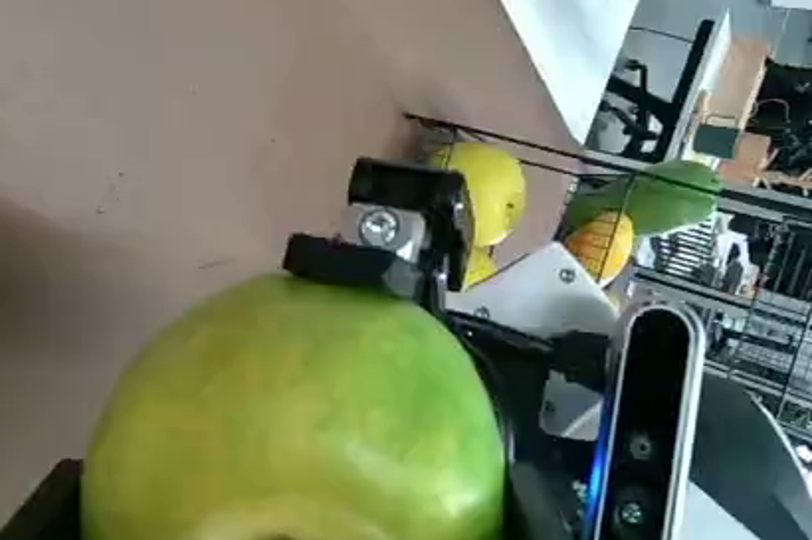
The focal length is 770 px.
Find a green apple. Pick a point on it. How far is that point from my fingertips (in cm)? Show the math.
Where the fingertips would meet: pixel (303, 481), depth ~ 15.6 cm
Green apple: pixel (294, 483), depth ~ 11.6 cm
Ahead = object depth - fingertip depth = 11.6 - 15.6 = -4.0 cm
Right of the fingertips ~ 0.1 cm
Down from the fingertips ~ -1.3 cm
Total distance = sqrt(ahead**2 + right**2 + down**2) = sqrt((-4.0)**2 + 0.1**2 + (-1.3)**2) = 4.2 cm
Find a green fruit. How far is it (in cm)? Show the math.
Position in the image: (660, 206)
Opposite edges: (631, 175), (650, 234)
Apparent size = sqrt((650 - 631)**2 + (234 - 175)**2) = 62 px
Real size ~ 6.4 cm
Distance = focal length * real size / apparent size = 770 * 6.4 / 62 = 79.5 cm
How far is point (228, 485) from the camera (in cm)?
11.7
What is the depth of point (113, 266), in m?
0.53
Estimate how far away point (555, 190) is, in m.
1.23
